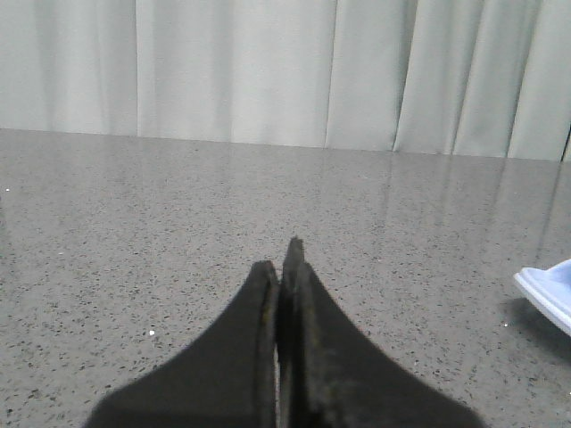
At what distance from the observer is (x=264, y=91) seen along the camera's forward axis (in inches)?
28.86

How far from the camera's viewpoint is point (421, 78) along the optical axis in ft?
2.368

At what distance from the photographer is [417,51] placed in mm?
706

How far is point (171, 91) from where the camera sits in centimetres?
72.9

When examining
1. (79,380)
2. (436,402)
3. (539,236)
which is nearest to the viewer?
(436,402)

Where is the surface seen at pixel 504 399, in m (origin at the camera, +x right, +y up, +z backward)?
(0.112, -0.106, -0.227)

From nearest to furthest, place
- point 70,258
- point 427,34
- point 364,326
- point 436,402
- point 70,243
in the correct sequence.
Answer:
point 436,402 → point 364,326 → point 70,258 → point 70,243 → point 427,34

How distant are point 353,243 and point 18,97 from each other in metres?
0.636

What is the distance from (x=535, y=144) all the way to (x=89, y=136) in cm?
76.3

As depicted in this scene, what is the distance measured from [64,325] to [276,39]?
1.841ft

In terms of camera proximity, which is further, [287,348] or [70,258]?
[70,258]

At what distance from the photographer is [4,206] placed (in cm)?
43.3

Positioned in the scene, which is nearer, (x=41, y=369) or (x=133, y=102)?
(x=41, y=369)

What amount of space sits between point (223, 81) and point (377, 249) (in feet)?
1.480

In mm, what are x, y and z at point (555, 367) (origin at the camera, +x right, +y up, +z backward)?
(154, -100, -253)

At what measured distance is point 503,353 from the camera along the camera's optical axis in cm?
26.2

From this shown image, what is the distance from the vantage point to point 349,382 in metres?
0.066

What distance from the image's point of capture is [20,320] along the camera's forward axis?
26.7 centimetres

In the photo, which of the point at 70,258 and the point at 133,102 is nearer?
the point at 70,258

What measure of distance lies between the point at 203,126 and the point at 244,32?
16.8cm

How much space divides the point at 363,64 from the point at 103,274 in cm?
54.7

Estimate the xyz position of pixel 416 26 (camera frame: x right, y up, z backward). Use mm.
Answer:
(205, 265, -696)

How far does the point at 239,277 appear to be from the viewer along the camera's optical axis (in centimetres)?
32.8
